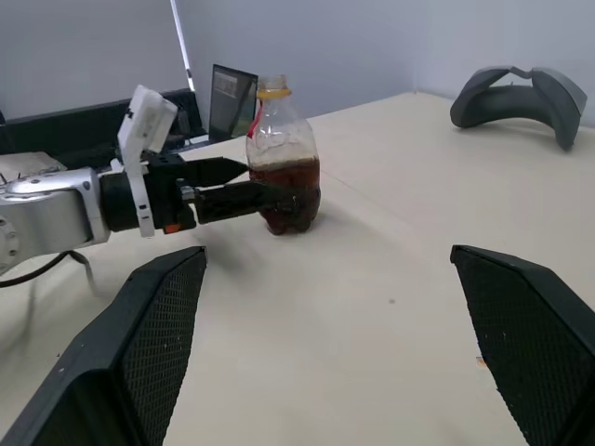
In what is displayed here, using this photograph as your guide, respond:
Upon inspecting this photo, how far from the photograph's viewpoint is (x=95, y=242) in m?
0.284

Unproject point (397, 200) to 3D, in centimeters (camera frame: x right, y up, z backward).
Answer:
(11.8, 2.6, -41.8)

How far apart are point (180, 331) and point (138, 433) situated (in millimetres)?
22

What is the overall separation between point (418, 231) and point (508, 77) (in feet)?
1.116

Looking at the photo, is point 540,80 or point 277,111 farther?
point 540,80

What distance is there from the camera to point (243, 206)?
0.310 m

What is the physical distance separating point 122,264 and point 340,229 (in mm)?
223

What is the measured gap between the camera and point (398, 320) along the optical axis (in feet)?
0.878

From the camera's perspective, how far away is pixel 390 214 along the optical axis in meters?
0.394

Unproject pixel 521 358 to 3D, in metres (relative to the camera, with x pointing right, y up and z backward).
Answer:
(0.046, -0.027, -0.072)

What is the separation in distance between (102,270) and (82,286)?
0.024 meters

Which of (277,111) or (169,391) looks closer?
(169,391)

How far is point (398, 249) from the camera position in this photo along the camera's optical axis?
13.42 inches

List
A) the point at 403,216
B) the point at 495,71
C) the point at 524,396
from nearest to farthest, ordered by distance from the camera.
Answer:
the point at 524,396, the point at 403,216, the point at 495,71

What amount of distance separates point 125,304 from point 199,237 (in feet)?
1.075

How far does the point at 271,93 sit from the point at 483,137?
1.249 feet

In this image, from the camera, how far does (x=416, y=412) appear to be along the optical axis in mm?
207

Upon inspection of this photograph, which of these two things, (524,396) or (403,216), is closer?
(524,396)

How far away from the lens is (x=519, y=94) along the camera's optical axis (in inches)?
20.85

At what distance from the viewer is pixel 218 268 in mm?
343

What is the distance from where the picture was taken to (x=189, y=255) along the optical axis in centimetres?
9.0

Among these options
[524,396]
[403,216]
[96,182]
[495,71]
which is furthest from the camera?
[495,71]

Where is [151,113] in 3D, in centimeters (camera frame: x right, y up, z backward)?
(-10.4, 7.9, -26.4)
